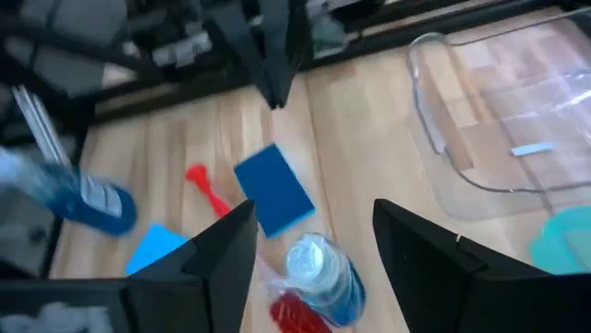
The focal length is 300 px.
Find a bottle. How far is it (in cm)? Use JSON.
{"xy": [87, 200], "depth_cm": 32.9}
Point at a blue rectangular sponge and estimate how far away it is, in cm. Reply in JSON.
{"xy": [271, 186], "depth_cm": 35.9}
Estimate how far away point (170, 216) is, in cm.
38.5
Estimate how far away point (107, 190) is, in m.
0.368
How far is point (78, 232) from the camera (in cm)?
40.8
